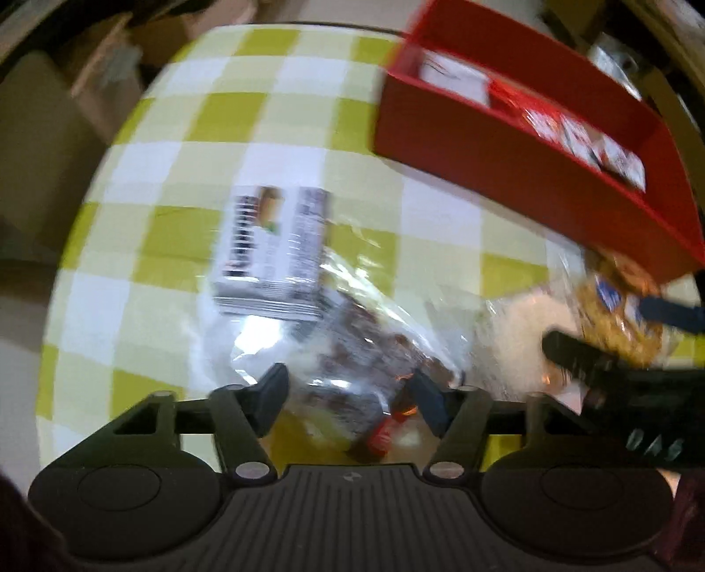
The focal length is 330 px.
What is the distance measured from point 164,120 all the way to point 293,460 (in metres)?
0.274

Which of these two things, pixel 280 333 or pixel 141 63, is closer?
pixel 280 333

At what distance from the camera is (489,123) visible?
14.6 centimetres

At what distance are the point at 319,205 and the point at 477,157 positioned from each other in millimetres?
98

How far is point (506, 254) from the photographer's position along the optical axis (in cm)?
20.6

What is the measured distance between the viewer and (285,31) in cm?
24.9

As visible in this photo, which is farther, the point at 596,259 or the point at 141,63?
the point at 141,63

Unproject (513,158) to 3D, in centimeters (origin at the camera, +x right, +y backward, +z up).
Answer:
(9.2, -15.9, 7.9)

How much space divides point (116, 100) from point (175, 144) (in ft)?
0.597

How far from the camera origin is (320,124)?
0.219 meters

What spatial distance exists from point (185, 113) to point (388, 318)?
9.05 inches

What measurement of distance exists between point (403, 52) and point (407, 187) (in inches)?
3.67

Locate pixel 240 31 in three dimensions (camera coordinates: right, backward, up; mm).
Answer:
(-117, -247, 281)

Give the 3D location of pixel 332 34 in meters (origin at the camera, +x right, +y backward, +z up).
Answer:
(-0.019, -0.251, 0.264)

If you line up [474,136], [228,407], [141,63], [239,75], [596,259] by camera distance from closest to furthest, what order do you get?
[228,407], [474,136], [596,259], [239,75], [141,63]

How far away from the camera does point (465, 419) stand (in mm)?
82

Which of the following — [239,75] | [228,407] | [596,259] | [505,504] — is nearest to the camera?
[505,504]

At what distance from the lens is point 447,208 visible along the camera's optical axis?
0.688 ft

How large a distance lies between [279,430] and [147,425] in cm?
10.3

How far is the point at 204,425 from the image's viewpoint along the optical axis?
87mm

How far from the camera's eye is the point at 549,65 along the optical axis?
0.210 metres

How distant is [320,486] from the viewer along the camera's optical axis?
5.7 centimetres

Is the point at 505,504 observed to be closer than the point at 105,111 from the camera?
Yes
